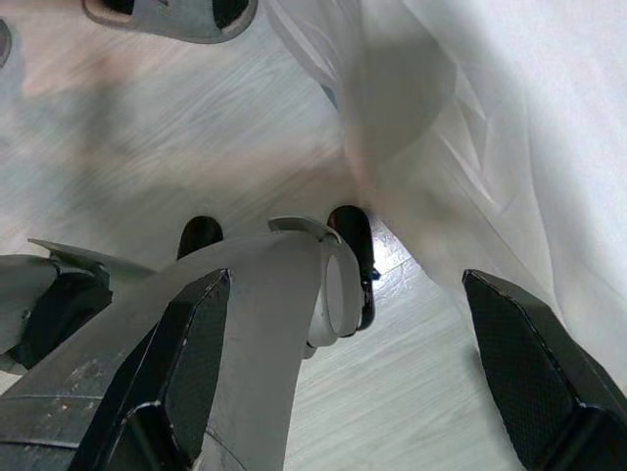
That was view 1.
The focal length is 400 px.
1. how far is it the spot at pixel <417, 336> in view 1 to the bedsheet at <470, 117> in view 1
50.1 cm
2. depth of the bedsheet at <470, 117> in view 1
17.2 cm
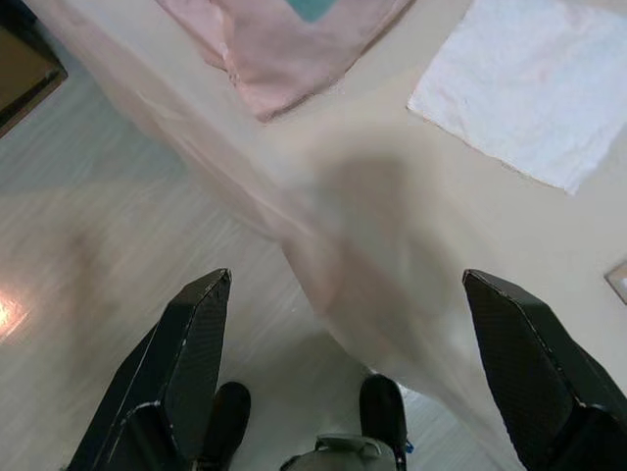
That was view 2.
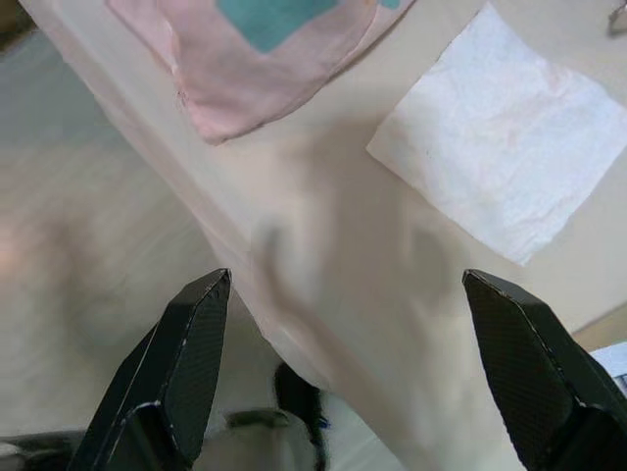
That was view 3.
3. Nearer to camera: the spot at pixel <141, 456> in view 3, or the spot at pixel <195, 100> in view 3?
the spot at pixel <141, 456> in view 3
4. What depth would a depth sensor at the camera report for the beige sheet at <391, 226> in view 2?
20.2 cm
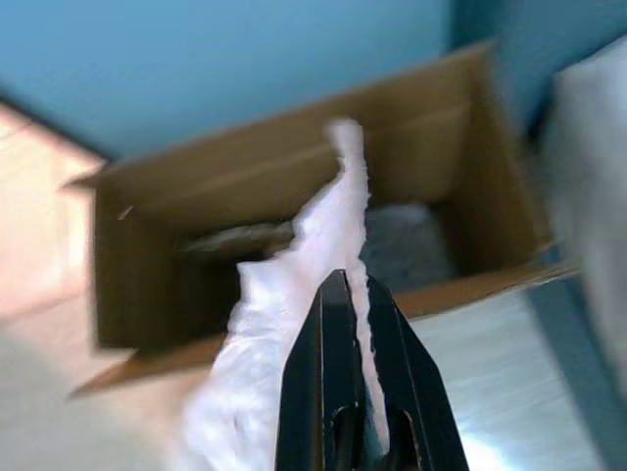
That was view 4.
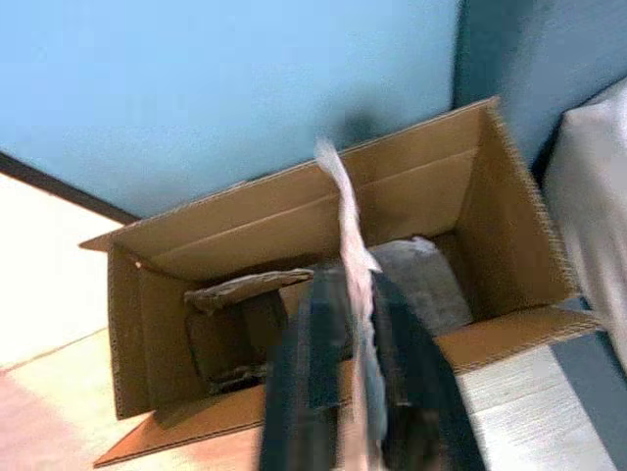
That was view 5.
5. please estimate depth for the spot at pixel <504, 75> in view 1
14.7 cm
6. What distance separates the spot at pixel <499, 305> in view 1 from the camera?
9.3 cm
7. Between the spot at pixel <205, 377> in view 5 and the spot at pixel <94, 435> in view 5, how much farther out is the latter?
23.8 cm
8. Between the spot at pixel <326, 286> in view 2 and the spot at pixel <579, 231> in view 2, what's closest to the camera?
the spot at pixel <579, 231> in view 2
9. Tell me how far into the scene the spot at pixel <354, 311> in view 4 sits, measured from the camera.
8.4 cm
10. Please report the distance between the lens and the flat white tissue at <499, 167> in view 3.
19.5 cm
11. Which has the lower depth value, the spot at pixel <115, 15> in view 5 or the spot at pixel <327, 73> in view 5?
the spot at pixel <115, 15> in view 5
